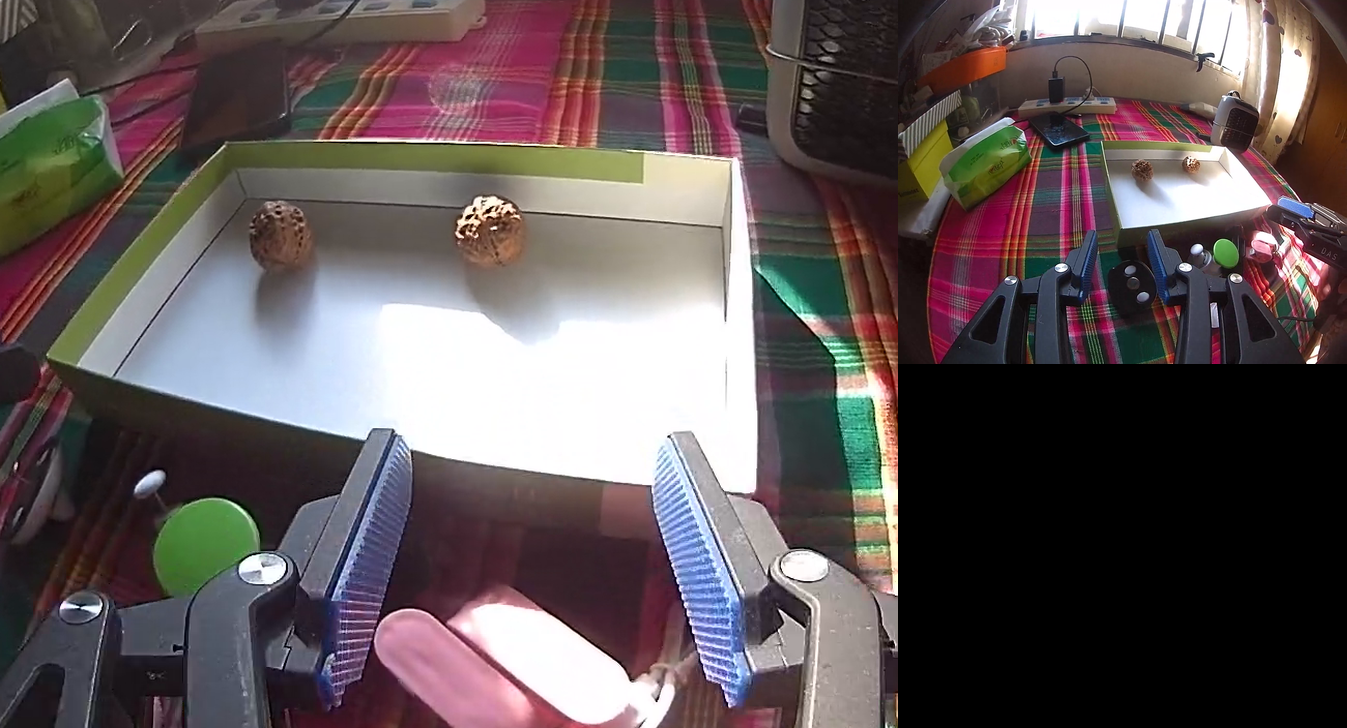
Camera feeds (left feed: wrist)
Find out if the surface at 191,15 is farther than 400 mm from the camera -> yes
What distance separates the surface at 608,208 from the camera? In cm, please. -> 26 cm
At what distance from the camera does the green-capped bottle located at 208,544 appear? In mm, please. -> 162 mm
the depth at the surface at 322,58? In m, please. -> 0.43 m
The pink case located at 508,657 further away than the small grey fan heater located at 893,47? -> no
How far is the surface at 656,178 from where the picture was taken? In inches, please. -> 9 in
